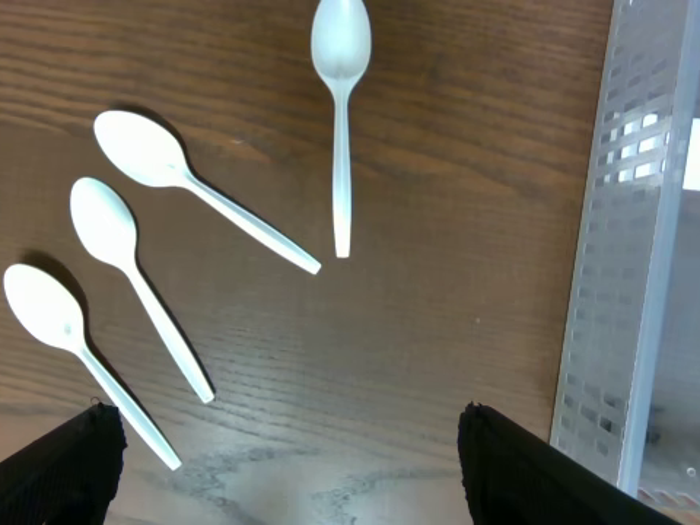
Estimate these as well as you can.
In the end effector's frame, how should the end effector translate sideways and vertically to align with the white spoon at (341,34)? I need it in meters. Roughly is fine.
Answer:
Right 0.04 meters and up 0.07 meters.
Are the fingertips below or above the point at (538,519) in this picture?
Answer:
Above.
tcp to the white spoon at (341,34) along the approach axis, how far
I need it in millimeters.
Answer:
253 millimeters.
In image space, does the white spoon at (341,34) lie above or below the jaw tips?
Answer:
Above.
